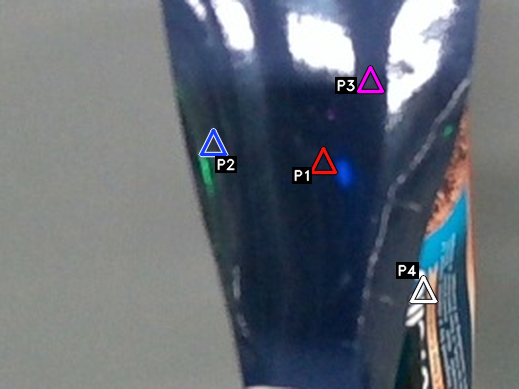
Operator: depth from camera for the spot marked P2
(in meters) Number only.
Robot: 0.11
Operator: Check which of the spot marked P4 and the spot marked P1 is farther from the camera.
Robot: spot marked P4
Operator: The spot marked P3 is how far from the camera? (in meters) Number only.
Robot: 0.10
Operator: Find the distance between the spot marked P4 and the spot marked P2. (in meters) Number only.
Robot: 0.06
